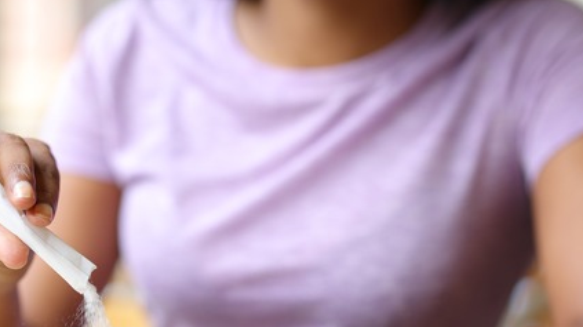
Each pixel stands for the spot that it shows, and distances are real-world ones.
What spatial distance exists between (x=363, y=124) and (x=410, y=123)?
0.05 meters

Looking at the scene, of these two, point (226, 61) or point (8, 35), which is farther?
point (8, 35)

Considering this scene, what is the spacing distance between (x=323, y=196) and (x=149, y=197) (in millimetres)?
214

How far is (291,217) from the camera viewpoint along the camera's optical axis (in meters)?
1.31

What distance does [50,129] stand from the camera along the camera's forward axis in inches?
56.4

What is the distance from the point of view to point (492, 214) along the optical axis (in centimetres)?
130

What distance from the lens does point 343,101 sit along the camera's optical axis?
133 centimetres

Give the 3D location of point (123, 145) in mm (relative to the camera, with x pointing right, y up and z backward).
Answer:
(-208, 22, -1409)

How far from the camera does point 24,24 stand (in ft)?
22.8

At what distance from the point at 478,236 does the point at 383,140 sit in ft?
0.50

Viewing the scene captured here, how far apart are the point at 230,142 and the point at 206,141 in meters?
0.03

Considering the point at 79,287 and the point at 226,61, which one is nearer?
the point at 79,287

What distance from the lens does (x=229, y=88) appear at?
4.51 ft

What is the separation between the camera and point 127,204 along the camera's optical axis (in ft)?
4.55

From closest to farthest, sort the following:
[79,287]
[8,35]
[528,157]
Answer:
[79,287] → [528,157] → [8,35]

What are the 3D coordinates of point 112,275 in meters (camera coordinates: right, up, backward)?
(-0.24, -0.15, -1.54)

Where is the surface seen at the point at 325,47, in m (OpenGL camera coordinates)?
(0.04, 0.14, -1.37)

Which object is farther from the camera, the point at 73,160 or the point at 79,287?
the point at 73,160

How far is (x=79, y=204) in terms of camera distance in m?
1.38

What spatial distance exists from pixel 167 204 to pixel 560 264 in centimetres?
47

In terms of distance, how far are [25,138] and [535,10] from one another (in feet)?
2.37

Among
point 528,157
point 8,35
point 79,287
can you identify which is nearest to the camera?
point 79,287

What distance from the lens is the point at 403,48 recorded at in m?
1.35
